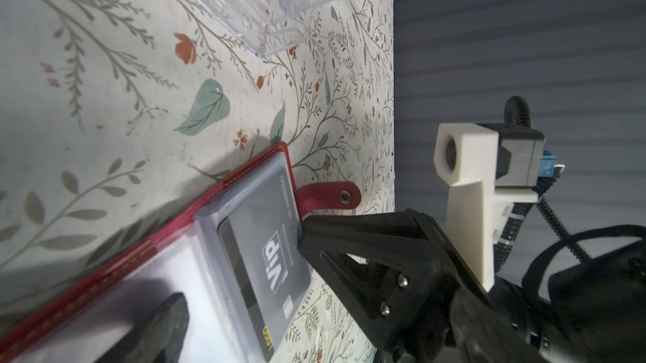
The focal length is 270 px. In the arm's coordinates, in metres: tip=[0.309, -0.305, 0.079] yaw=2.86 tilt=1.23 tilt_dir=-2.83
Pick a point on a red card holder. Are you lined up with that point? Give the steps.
Red card holder: at (332, 195)
Where the gripper would land, going straight down: (221, 285)
Gap right in the image: about 0.090 m
Gap up in the image: about 0.030 m
Image right, in the arm's axes = (cos(yaw), sin(yaw)) = (cos(2.86), sin(2.86)) = (-0.961, 0.278)
Image up, in the arm's axes = (-sin(yaw), cos(yaw)) = (-0.278, -0.961)
Move = gap right * image right + gap up * image up = 0.090 * (-0.961, 0.278) + 0.030 * (-0.278, -0.961) = (-0.095, -0.004) m
Target = tip + move = (0.309, -0.305) + (-0.095, -0.004) = (0.214, -0.309) m
Length of the move = sqrt((-0.095)^2 + (-0.004)^2) = 0.095 m
Lined up (within 0.02 m)? 0.095 >= 0.02, so no
